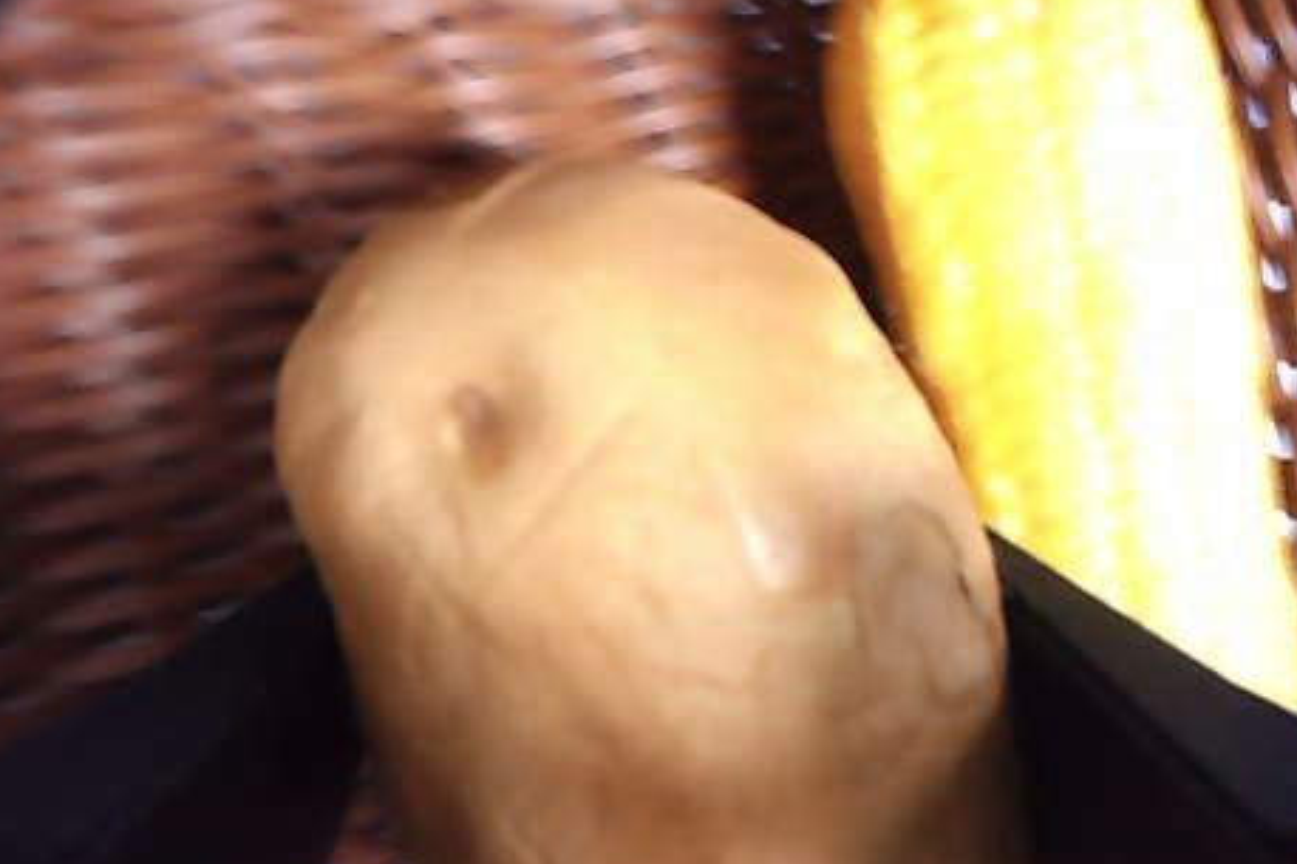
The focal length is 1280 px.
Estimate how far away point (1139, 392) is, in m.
0.164
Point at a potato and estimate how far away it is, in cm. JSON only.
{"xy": [624, 480], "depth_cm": 9.8}
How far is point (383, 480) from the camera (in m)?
0.102
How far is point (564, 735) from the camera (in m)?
0.099
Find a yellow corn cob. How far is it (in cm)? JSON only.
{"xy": [1037, 160], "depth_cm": 16.1}
